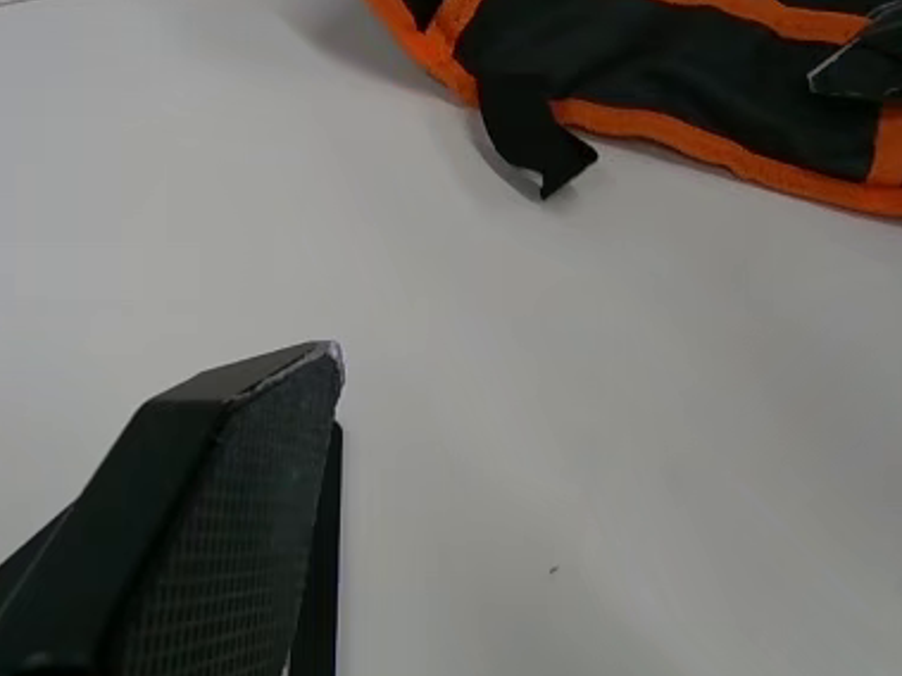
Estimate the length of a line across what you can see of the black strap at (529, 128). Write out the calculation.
Real size ≈ 1.8 cm
Opposite edges: (499, 151), (550, 113)
Apparent size = sqrt((550 - 499)^2 + (151 - 113)^2) = 64 px
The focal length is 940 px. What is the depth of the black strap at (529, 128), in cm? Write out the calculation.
Depth = focal length * real size / apparent size = 940 * 1.8 / 64 = 26.4 cm
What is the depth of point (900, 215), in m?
0.271
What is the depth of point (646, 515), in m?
0.183
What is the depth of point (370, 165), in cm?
24.4
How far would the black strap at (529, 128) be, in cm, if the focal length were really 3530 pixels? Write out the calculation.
Depth = focal length * real size / apparent size = 3530 * 1.8 / 64 = 99.3 cm
